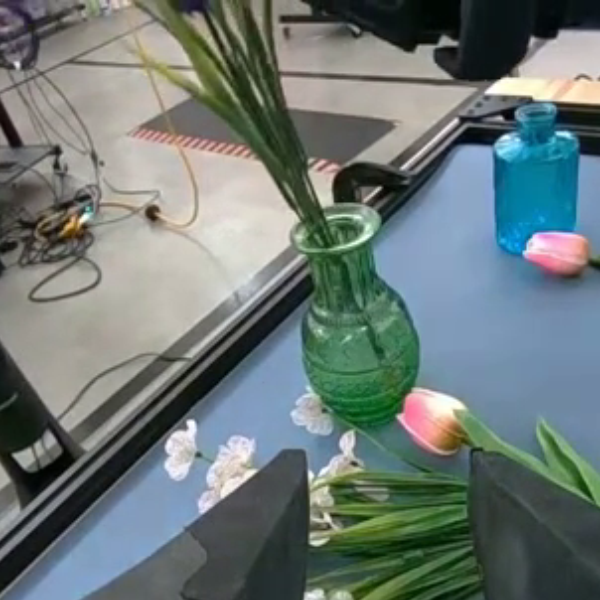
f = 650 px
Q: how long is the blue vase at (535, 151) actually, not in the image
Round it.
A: ~0.09 m
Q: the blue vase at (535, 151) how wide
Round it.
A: ~0.06 m
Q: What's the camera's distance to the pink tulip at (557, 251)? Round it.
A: ~0.47 m
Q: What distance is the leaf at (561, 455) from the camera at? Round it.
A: ~0.35 m
